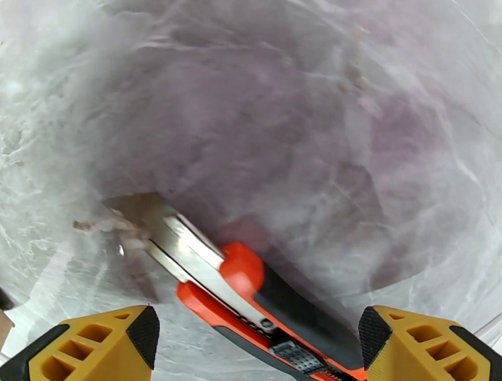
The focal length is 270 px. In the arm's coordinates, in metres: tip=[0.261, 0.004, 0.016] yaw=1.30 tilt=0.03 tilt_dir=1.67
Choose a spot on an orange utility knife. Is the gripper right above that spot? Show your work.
Orange utility knife: at (251, 288)
Where the gripper would land: (263, 322)
Error right in the image: about -0.004 m
Error up in the image: about 0.023 m
Image right, in the arm's axes = (cos(yaw), sin(yaw)) = (cos(1.30), sin(1.30)) = (0.267, 0.964)
Image up, in the arm's axes = (-sin(yaw), cos(yaw)) = (-0.964, 0.267)
Move = error right * image right + error up * image up = -0.004 * (0.267, 0.964) + 0.023 * (-0.964, 0.267) = (-0.023, 0.002) m
Target = tip + move = (0.261, 0.004) + (-0.023, 0.002) = (0.238, 0.006) m
Length of the move = sqrt((-0.023)^2 + 0.002^2) = 0.023 m
Lined up (within 0.02 m)? 0.023 >= 0.02, so no
